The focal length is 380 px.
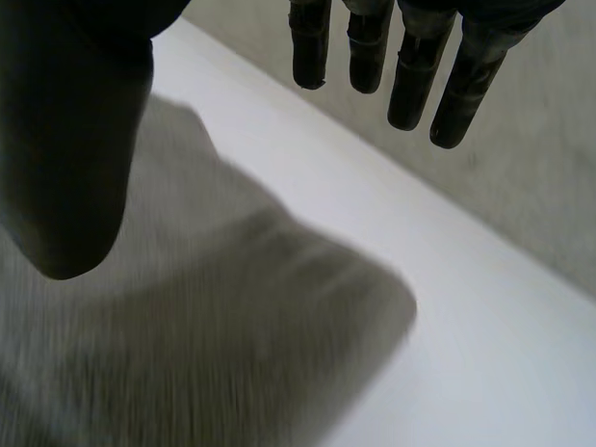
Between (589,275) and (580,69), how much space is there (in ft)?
0.972

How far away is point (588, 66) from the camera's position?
513 millimetres

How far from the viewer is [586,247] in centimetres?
56.1

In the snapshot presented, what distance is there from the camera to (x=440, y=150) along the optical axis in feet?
2.083

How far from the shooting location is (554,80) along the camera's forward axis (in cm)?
53.6

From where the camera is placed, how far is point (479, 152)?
0.605m

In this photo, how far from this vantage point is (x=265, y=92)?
66.5 centimetres

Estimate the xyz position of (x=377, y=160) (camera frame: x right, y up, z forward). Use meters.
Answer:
(0.135, 0.107, 0.643)

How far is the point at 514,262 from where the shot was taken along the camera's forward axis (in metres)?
0.553

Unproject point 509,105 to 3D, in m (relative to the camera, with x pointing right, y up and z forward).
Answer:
(0.320, 0.178, 0.570)

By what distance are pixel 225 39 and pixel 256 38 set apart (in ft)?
0.270

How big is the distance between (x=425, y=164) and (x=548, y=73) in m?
0.212

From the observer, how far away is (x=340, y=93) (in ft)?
2.300

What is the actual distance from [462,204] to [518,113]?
0.161 meters

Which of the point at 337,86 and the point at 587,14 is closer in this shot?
the point at 587,14

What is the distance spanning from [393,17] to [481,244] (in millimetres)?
395

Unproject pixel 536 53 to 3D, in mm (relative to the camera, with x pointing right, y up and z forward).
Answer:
(342, 243, 539)

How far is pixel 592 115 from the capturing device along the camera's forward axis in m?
0.523

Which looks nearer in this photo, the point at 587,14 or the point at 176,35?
the point at 587,14

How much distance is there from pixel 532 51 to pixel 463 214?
25.4 centimetres
